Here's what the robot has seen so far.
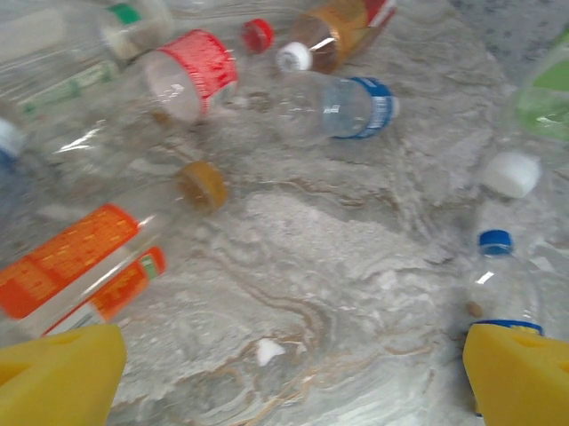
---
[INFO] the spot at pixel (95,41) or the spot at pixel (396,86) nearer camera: the spot at pixel (95,41)
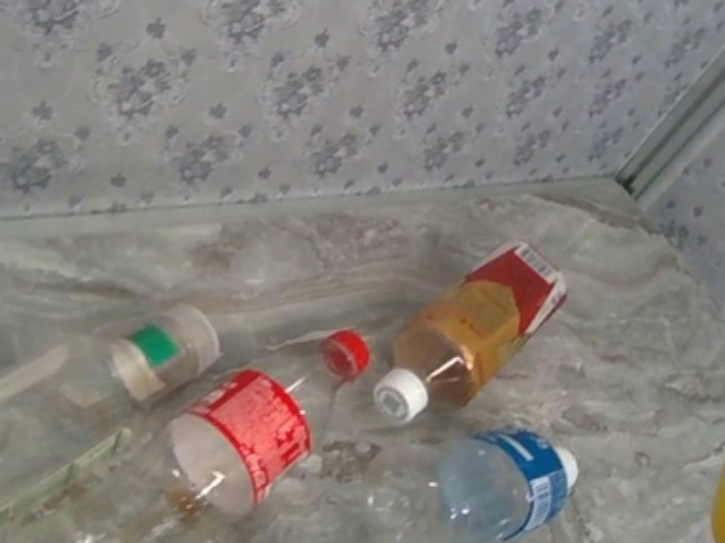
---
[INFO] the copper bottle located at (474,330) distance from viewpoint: 0.49 meters
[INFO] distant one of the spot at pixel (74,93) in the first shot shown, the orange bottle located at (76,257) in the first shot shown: the spot at pixel (74,93) in the first shot shown
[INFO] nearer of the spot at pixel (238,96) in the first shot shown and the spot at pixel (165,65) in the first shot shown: the spot at pixel (165,65) in the first shot shown
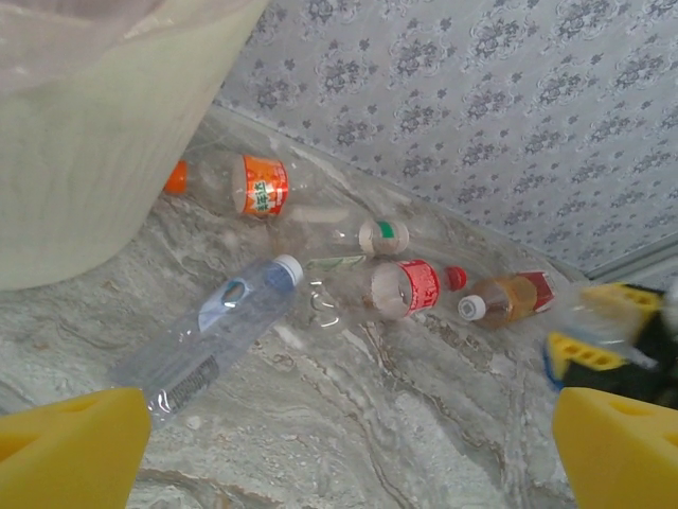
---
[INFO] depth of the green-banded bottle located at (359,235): 0.48 meters
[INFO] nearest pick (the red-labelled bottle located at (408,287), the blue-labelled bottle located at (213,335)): the blue-labelled bottle
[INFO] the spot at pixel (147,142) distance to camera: 0.21 meters
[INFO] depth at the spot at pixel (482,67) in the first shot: 0.56 meters
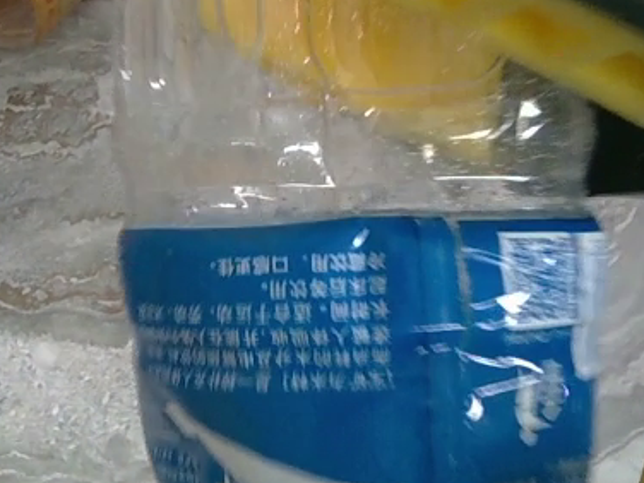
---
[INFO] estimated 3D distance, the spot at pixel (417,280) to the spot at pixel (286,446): 0.02 meters
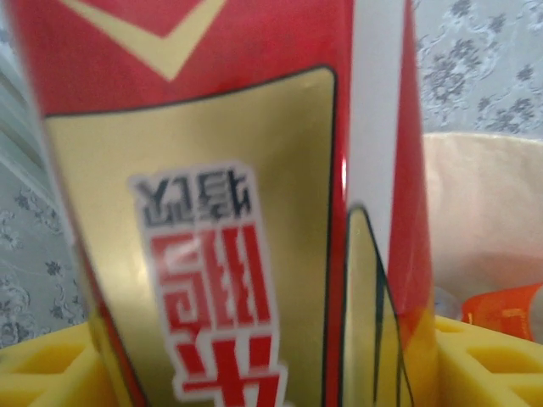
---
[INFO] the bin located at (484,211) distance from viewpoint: 0.21 meters
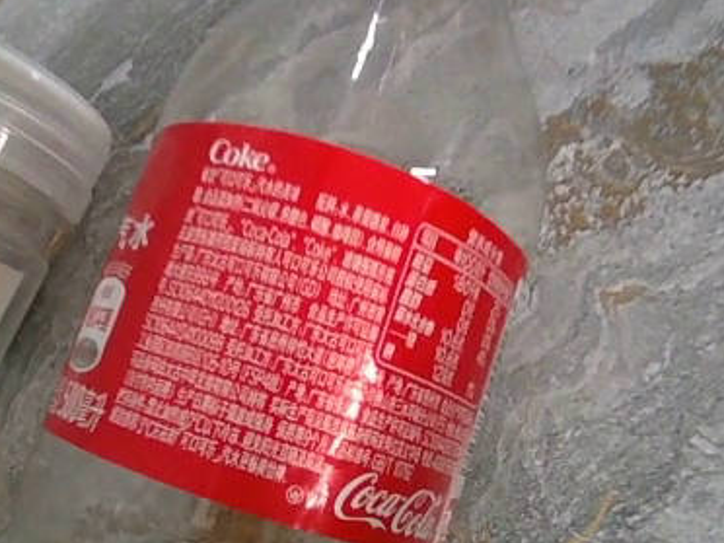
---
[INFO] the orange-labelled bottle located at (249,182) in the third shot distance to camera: 0.40 meters
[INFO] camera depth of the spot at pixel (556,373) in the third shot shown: 0.36 meters
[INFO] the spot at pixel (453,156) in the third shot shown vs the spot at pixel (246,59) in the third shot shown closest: the spot at pixel (246,59) in the third shot shown
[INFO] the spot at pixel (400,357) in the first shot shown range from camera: 0.30 meters
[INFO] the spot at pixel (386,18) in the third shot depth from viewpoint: 0.43 meters
